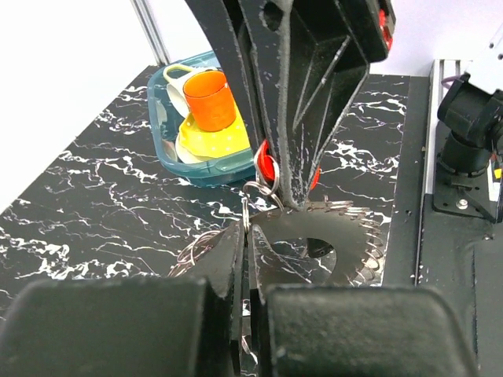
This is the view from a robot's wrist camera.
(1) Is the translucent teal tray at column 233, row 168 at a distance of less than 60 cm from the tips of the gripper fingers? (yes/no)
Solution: Yes.
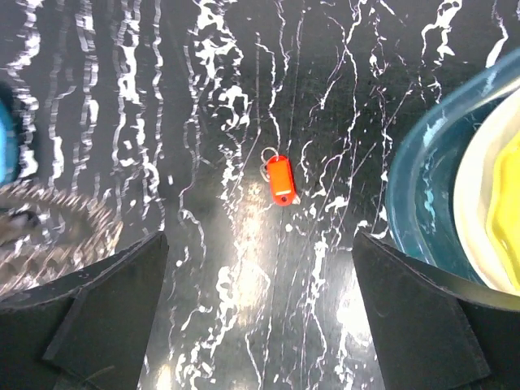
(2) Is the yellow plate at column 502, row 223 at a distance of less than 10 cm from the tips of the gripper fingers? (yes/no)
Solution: No.
